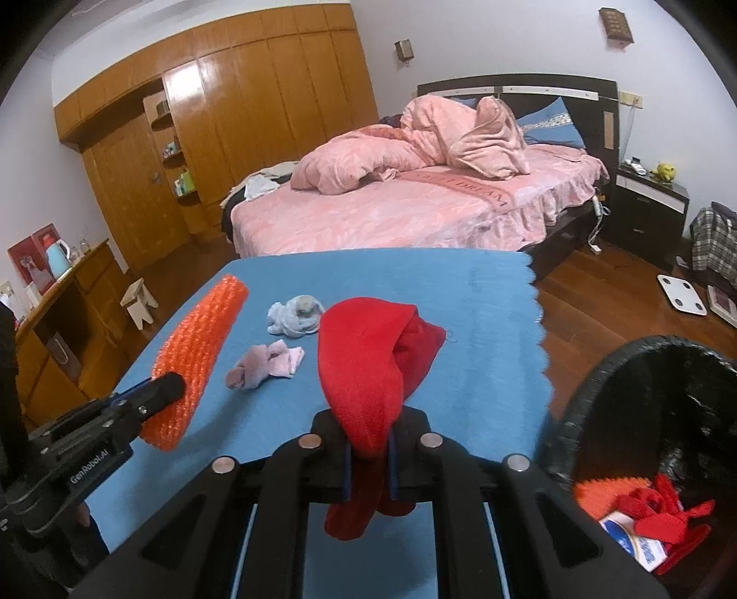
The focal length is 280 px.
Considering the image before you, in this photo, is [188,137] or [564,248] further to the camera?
[188,137]

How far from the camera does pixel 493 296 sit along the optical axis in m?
0.318

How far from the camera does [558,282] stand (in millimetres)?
1049

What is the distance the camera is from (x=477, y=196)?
76.6 cm

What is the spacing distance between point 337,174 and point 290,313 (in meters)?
0.788

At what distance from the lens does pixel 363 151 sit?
3.038 feet

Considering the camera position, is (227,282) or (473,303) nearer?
(227,282)

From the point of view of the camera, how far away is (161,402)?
12.8cm

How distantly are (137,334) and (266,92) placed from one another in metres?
2.661

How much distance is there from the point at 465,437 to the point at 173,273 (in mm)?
2907

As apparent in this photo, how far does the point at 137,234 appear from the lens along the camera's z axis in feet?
8.177

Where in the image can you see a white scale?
[681, 295]

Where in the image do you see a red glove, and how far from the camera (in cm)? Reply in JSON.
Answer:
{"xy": [369, 364], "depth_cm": 8.9}

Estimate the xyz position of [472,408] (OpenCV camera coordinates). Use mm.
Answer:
(87, 78, 217)

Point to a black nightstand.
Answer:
(650, 207)

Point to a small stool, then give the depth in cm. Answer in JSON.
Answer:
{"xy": [138, 302], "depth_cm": 147.2}

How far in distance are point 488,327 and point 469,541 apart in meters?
0.267

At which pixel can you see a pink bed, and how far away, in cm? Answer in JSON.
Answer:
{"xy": [415, 203], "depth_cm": 76.5}

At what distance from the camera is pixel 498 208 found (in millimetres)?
749

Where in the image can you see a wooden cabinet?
(60,313)

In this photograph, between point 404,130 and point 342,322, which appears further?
point 404,130

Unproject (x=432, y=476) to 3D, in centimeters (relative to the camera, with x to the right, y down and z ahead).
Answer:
(1.7, 4.4, 6.6)

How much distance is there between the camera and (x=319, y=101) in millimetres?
2544
